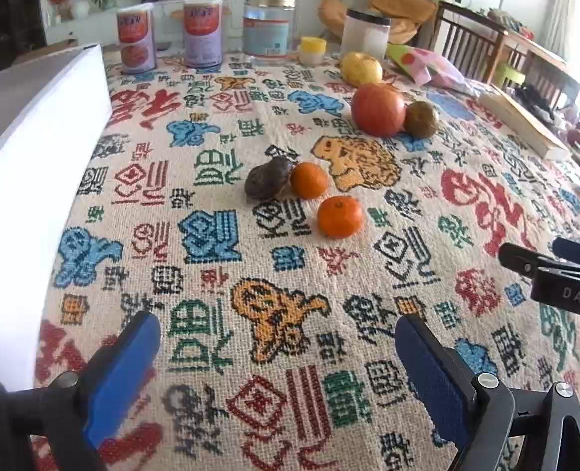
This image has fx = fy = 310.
Pixel x=245, y=227 appears at a camera distance of 0.230 m.
Pixel x=366, y=420 appears at a camera distance of 0.146 m.
Pixel x=121, y=282 appears at a camera distance of 0.185 m.
Pixel x=166, y=139 appears at a camera distance of 0.297 m.
Pixel x=60, y=245 appears at a camera distance of 0.195 m.
Pixel x=327, y=306 appears at a camera distance of 0.192 m.
From where the picture was taken, pixel x=123, y=12 is about 0.338 m away.
